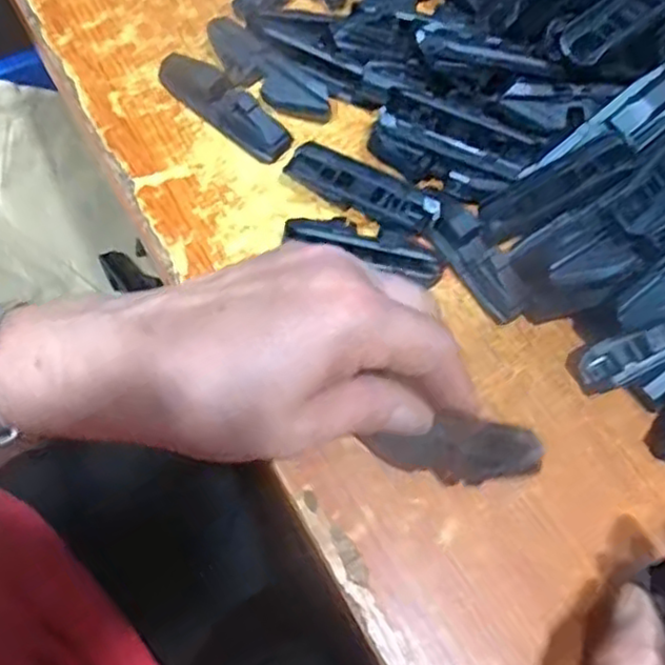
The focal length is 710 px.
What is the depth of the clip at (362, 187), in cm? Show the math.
Opposite edges: (290, 159), (436, 219)
Real size ≈ 7.3 cm
Size in the image = √((436 - 290)² + (219 - 159)²) = 158 px
Distance from the camera = focal length · real size / size in the image = 710 · 7.3 / 158 = 32.8 cm
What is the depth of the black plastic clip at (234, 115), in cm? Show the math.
Opposite edges: (164, 58), (285, 151)
Real size ≈ 7.3 cm
Size in the image = √((285 - 164)² + (151 - 58)²) = 153 px
Distance from the camera = focal length · real size / size in the image = 710 · 7.3 / 153 = 33.9 cm
